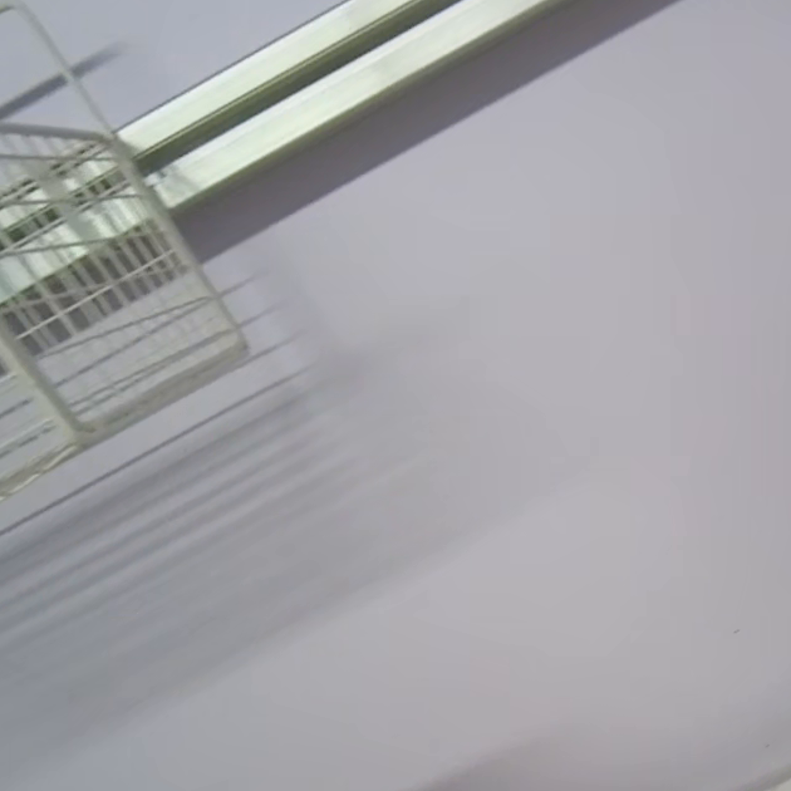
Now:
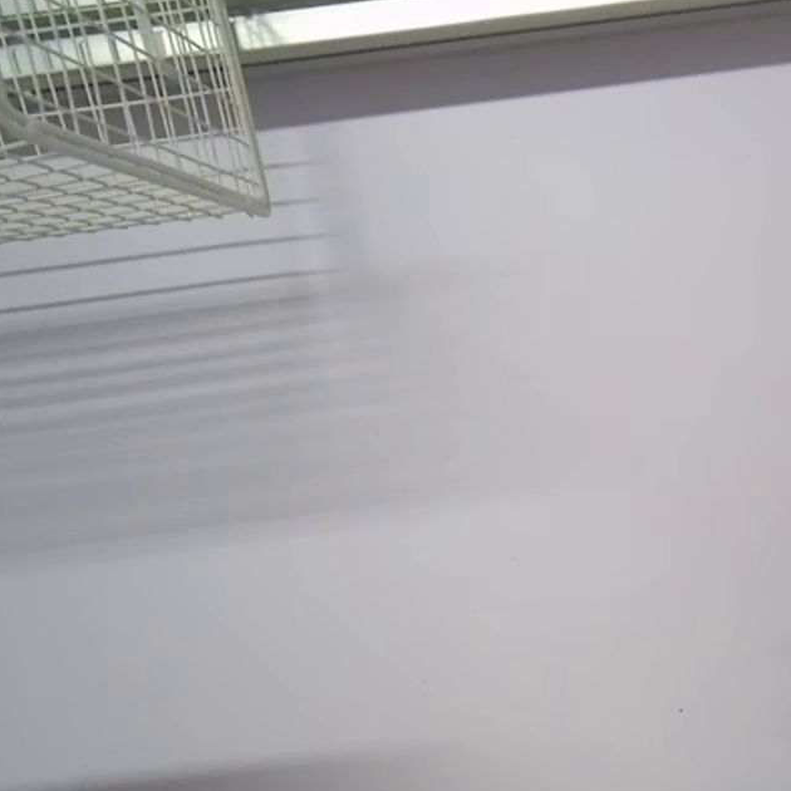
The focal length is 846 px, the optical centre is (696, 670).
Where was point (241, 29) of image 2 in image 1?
[161, 190]
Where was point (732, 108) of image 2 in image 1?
[626, 72]
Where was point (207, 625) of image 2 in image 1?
[315, 709]
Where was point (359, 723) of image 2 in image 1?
[469, 741]
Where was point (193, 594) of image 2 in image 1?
[294, 688]
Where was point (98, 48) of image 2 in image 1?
[41, 257]
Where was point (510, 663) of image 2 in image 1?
[579, 646]
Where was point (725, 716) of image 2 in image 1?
[776, 622]
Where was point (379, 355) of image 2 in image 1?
[379, 427]
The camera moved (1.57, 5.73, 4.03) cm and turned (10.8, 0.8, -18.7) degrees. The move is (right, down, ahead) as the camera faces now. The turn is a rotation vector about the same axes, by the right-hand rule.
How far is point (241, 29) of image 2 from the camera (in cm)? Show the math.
Match in image 1: (161, 190)
Lens distortion: small, but non-square pixels can throw off triangulation
Estimated depth: about 32.6 cm
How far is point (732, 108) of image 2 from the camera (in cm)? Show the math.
Match in image 1: (626, 72)
Lens distortion: small, but non-square pixels can throw off triangulation
Estimated depth: about 35.9 cm
